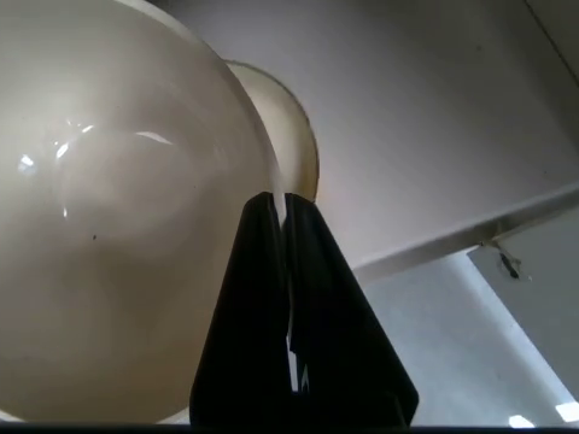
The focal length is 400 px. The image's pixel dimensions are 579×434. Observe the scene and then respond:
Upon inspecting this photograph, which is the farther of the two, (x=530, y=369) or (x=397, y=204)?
(x=530, y=369)

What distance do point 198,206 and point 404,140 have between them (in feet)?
0.390

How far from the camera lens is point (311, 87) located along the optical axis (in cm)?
23.9

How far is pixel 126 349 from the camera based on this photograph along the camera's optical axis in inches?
6.44

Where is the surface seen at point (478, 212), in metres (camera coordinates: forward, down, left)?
(0.206, -0.002, -0.093)

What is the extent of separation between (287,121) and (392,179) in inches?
2.77

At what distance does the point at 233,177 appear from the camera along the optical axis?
158 millimetres

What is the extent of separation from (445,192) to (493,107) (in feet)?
0.162

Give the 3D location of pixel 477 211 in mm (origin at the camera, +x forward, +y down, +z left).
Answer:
(206, -3, -92)

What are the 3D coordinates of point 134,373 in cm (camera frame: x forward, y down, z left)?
(15.5, 6.3, 6.3)

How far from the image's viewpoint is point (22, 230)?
16.6 centimetres

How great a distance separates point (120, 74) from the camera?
0.151 metres

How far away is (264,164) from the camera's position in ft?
0.419

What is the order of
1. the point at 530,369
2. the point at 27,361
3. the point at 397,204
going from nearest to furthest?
the point at 27,361 < the point at 397,204 < the point at 530,369

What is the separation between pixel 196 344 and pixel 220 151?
0.255 feet

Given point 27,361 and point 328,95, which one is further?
point 328,95

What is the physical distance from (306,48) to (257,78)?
3.5cm

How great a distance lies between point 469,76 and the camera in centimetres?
21.8

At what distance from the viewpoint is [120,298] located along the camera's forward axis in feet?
0.572

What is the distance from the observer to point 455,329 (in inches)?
22.36

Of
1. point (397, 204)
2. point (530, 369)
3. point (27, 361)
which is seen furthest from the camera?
point (530, 369)

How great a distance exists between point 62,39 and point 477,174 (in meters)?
0.196

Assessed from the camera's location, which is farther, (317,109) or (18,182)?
(317,109)
